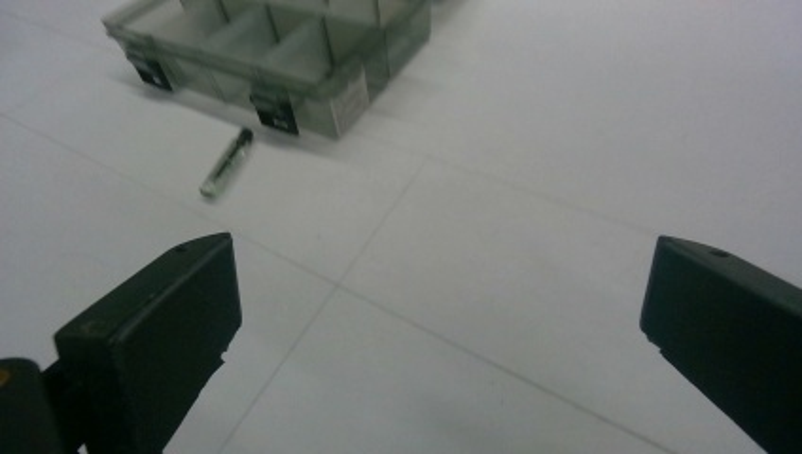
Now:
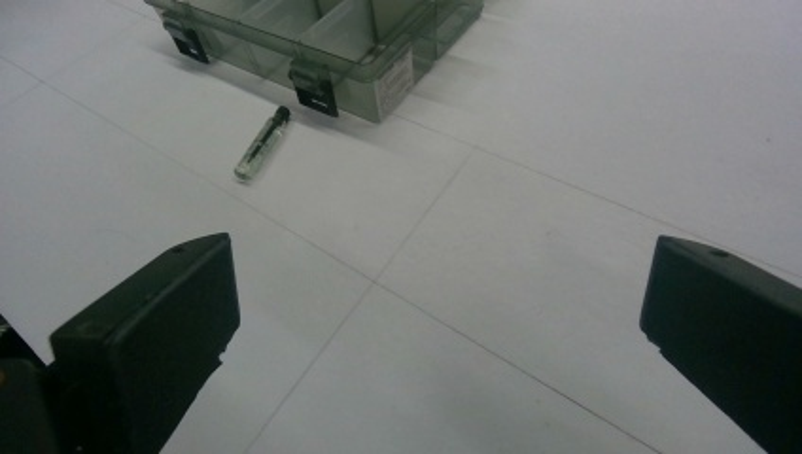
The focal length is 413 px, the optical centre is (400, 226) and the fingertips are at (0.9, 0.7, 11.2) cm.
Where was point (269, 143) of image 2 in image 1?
[233, 163]
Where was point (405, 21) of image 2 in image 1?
[359, 46]
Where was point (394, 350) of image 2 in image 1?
[361, 349]
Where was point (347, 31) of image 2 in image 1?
[304, 56]
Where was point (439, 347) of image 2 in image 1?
[406, 343]
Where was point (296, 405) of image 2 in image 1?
[265, 408]
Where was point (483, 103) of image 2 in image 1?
[434, 117]
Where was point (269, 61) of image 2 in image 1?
[231, 87]
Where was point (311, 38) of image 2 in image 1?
[270, 64]
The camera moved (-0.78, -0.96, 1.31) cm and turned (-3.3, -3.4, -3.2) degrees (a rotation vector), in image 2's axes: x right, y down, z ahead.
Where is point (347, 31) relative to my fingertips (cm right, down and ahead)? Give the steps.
In image 1: (304, 56)
Lens distortion: small
With the camera's turn undone = (304, 56) rotated by (3.3, 3.4, 3.2) degrees = (338, 25)
Shift in x = 338 − 347 = -9 px, too small to triangulate
Estimated depth ≈ 24.5 cm
Right of the camera = (x − centre x) × depth / focal length = (347 − 400) × 24.5 / 413 = -3.1 cm
Down from the camera = (y − centre y) × depth / focal length = (31 − 226) × 24.5 / 413 = -11.6 cm
Offset = (right, down, depth) − fingertips = (-3.1, -11.6, 24.5) − (0.9, 0.7, 11.2) = (-4.0, -12.3, 13.3) cm
Would the fingertips close on that exact spot? no
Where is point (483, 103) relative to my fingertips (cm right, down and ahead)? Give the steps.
In image 1: (434, 117)
Lens distortion: small
With the camera's turn undone = (434, 117) rotated by (3.3, 3.4, 3.2) degrees = (466, 93)
Shift in x = 466 − 483 = -17 px
Pixels from centre = 466 − 400 = 66 px
Depth = (focal length × move right − pixels from centre × move ahead) / shift = (413 × (-0.78) − 66 × 1.31) / (-17) = (-322.14 − 86.46) / (-17) = -408.6 / (-17) = 24.0 cm
Right of the camera = (x − centre x) × depth / focal length = (483 − 400) × 24.0 / 413 = 4.8 cm
Down from the camera = (y − centre y) × depth / focal length = (103 − 226) × 24.0 / 413 = -7.1 cm
Offset = (right, down, depth) − fingertips = (4.8, -7.1, 24.0) − (0.9, 0.7, 11.2) = (3.9, -7.8, 12.8) cm
Would the fingertips close on that exact spot? no
